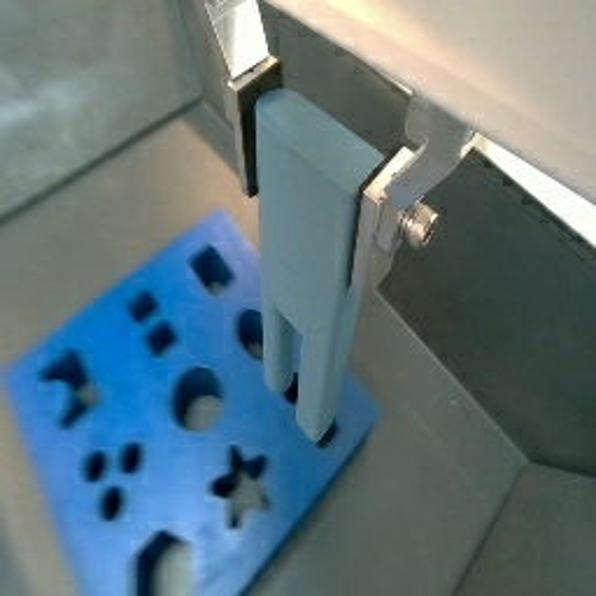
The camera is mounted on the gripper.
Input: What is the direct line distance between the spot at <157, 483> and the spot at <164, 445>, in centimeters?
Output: It's about 2.1cm.
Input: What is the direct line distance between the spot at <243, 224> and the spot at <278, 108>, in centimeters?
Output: It's about 32.5cm.
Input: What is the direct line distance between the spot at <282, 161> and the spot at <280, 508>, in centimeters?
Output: It's about 21.1cm.
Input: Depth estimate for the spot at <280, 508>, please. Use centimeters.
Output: Depth: 26.8cm.
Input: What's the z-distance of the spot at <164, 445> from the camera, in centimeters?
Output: Approximately 28.3cm.
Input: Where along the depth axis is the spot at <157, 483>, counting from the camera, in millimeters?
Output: Maybe 272mm.
